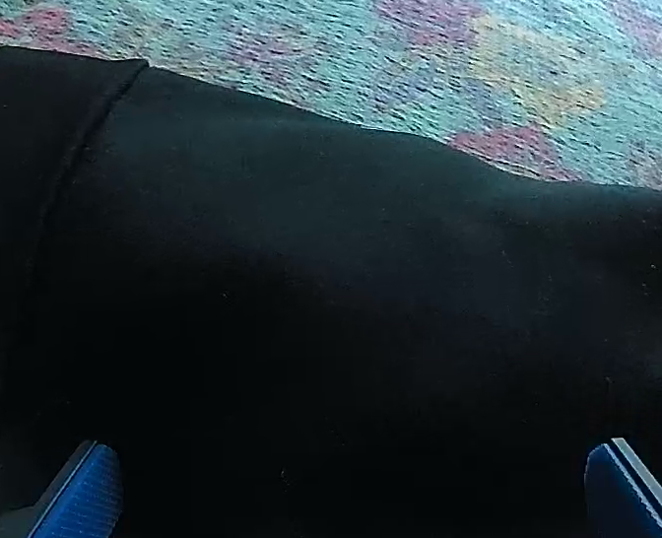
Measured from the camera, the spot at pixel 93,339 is 117 mm away.
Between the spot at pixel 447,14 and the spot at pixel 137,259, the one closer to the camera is the spot at pixel 137,259.
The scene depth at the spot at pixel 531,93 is 246 mm.
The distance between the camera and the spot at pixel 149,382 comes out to 120 mm.
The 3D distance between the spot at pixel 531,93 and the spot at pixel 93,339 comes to 207 mm.
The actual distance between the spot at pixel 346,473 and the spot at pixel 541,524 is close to 48 mm.
